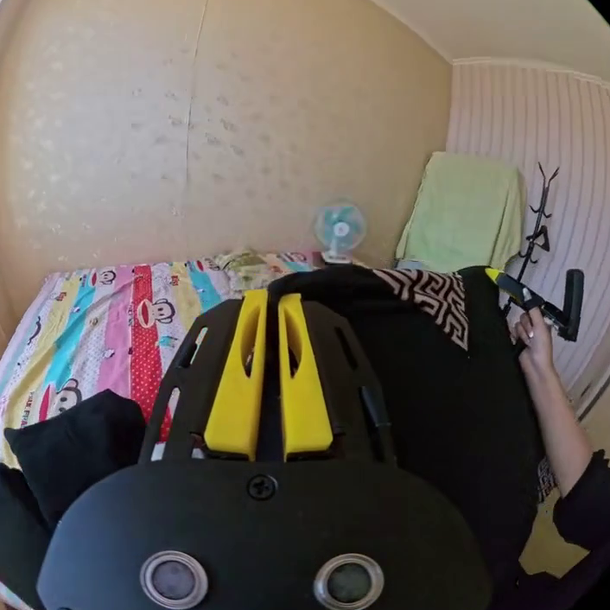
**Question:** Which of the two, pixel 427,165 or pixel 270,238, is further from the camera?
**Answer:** pixel 427,165

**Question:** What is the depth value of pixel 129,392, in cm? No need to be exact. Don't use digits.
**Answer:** sixty centimetres

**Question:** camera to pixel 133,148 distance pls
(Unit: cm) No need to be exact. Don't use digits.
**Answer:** one hundred centimetres

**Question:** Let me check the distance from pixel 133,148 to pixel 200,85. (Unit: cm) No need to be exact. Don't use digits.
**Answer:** fifty-four centimetres

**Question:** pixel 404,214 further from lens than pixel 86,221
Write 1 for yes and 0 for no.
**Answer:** 1

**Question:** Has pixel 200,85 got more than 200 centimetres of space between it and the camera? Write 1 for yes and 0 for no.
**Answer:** 0

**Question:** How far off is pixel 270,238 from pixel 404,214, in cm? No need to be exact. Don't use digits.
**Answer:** one hundred fifty-four centimetres

